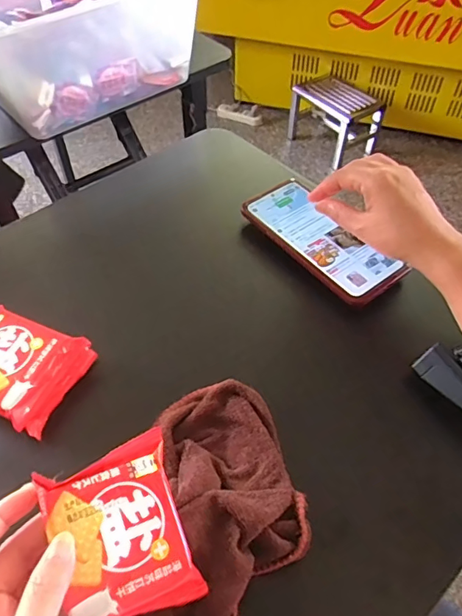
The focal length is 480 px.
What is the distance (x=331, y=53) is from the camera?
2172 mm

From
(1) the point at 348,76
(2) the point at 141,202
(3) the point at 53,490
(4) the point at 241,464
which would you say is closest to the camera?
(3) the point at 53,490

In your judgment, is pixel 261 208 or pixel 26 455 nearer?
pixel 26 455

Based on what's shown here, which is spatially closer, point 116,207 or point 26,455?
point 26,455

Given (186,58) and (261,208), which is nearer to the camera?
(261,208)

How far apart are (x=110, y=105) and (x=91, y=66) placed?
0.05 metres

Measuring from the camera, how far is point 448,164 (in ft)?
7.48

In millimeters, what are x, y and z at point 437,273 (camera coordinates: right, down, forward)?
(164, -27, 380)

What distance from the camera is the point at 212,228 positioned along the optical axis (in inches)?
30.93

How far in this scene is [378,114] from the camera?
212.8 centimetres

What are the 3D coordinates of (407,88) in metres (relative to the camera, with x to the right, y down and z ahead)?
(0.841, -1.048, 2.268)

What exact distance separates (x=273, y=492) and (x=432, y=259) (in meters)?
0.22

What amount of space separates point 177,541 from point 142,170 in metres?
0.62

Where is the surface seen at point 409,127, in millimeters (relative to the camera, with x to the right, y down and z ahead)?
(936, -946, 2493)

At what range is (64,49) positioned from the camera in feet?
2.07

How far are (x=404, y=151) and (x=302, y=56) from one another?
67.3 cm

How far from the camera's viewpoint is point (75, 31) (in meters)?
0.64

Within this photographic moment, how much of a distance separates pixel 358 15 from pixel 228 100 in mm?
735

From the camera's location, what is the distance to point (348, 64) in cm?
216.6

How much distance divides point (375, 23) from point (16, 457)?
2.17 m

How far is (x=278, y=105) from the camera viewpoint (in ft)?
7.93

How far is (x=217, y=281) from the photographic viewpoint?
2.688ft

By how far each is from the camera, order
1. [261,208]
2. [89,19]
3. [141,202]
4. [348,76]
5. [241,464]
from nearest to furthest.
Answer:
[241,464], [261,208], [89,19], [141,202], [348,76]
